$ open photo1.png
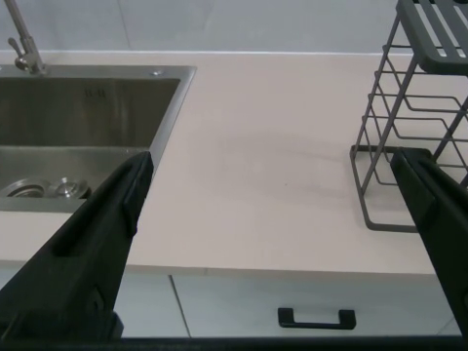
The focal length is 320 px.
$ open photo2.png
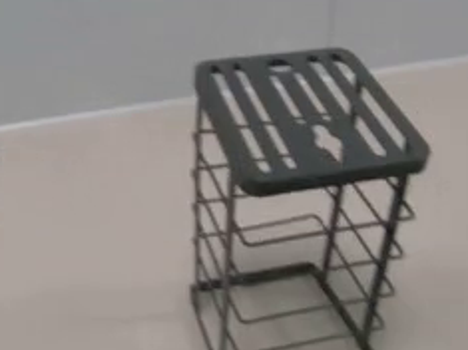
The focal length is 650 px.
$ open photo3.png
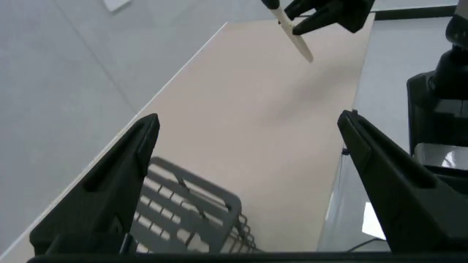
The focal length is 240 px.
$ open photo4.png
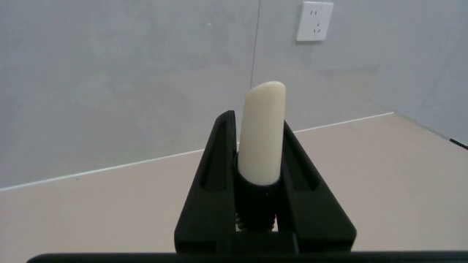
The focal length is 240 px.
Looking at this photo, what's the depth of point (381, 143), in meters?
About 0.646 m.
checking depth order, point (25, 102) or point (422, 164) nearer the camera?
The closer one is point (25, 102).
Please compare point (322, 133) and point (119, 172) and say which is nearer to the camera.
The nearer one is point (119, 172).
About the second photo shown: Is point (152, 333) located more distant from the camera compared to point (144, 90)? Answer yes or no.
No.
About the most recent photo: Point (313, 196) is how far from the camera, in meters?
It's 0.072 m away.
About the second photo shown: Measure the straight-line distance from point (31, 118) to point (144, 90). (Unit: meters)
Around 0.146 m, point to point.
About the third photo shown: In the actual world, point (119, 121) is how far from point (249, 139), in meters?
About 0.369 m, straight-line.
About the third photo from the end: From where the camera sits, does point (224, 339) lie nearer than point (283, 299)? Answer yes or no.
Yes.
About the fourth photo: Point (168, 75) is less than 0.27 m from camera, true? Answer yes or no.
No.
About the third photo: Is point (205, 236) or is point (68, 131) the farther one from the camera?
Point (68, 131) is more distant.
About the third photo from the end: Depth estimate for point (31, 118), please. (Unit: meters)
It's 0.787 m away.
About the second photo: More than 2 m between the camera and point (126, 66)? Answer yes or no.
No.
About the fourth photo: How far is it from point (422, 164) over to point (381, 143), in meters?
It's about 0.103 m.
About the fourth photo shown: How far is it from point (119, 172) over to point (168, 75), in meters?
Somewhere around 0.233 m.
